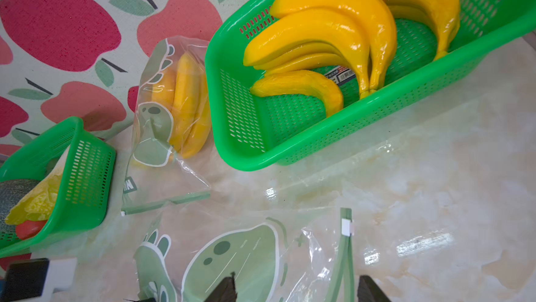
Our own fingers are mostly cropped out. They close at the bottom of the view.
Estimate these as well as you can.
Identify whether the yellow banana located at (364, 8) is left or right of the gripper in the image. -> Right.
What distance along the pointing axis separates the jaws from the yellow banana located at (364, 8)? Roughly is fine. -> ~25 cm.
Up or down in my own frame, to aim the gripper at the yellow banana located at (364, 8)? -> Up.
